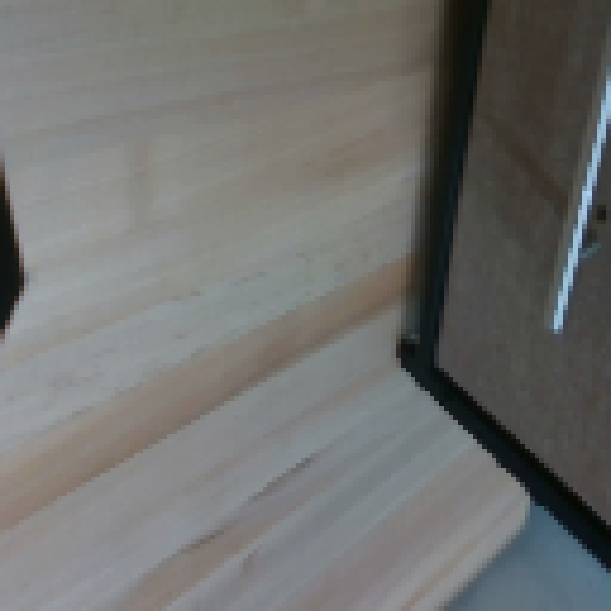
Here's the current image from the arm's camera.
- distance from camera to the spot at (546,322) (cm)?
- 38.2cm
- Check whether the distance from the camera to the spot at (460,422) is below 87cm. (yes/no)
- yes
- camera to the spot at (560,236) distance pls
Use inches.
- 14.6in
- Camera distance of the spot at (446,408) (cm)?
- 47.3cm
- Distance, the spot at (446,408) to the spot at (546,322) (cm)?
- 11.4cm
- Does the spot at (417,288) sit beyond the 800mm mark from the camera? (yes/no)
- no
